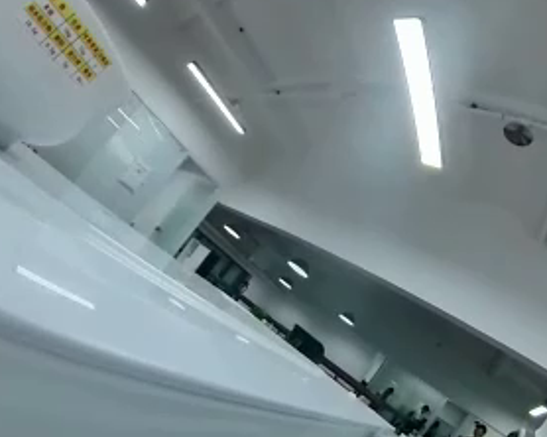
depth of pixel [496, 187]
I need it in cm. Round it.
Approx. 274 cm

depth of pixel [398, 113]
I need it in cm. Round it.
Approx. 331 cm

depth of pixel [229, 136]
I need it in cm. Round it.
Approx. 584 cm

depth of pixel [246, 126]
I need it in cm. Round it.
Approx. 574 cm

depth of pixel [498, 250]
I need it in cm. Round it.
Approx. 264 cm

depth of pixel [331, 174]
I need it in cm. Round it.
Approx. 457 cm

